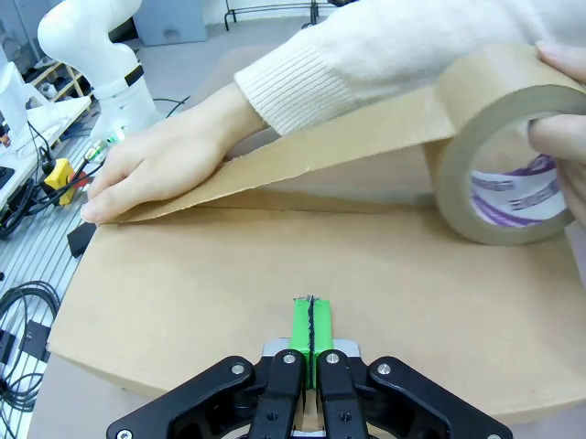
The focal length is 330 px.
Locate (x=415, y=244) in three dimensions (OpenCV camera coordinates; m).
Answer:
(0.071, 0.010, 0.186)

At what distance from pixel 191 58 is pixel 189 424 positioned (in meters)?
3.376

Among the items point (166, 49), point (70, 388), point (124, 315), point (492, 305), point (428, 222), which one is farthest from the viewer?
point (166, 49)

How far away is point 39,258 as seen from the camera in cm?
54.3

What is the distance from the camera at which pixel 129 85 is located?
0.560m

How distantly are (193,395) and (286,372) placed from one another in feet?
0.093

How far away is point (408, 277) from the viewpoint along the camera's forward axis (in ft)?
0.565

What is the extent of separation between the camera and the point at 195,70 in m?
2.626

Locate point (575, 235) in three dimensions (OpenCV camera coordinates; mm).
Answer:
(330, 8, 289)

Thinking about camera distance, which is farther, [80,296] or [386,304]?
[80,296]

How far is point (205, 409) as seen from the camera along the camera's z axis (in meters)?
0.080

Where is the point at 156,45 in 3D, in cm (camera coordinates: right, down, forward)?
(-167.7, -223.2, 338.8)

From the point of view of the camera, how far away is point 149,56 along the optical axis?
124.32 inches

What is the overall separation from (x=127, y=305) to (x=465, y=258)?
202mm

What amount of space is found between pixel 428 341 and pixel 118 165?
0.238m

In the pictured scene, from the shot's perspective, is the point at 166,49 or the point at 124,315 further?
the point at 166,49

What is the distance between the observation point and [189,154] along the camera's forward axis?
0.216m

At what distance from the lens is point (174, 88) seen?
8.032 feet

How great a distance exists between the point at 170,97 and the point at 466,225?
8.594ft

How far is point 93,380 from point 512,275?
34.7 cm

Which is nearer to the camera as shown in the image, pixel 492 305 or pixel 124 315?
pixel 492 305

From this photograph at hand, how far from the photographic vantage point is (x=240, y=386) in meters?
0.087

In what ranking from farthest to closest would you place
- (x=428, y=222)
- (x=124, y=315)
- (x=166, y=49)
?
1. (x=166, y=49)
2. (x=428, y=222)
3. (x=124, y=315)
